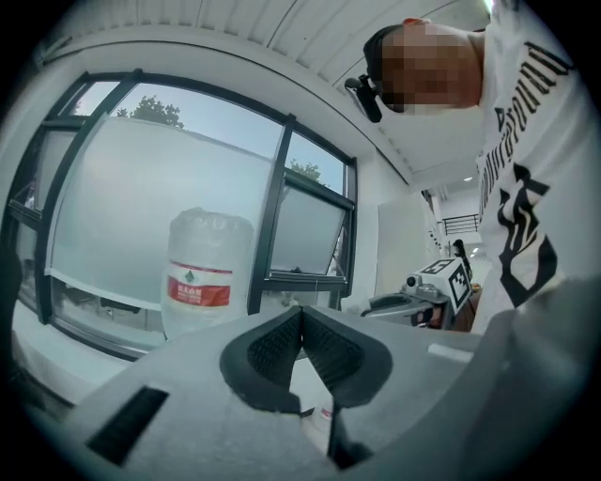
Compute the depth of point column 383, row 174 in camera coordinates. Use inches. 58.7
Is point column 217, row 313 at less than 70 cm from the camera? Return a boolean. true
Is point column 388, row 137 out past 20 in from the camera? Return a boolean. true
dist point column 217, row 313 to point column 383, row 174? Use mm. 1959
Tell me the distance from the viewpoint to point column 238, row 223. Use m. 0.403
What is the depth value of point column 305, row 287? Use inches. 43.0
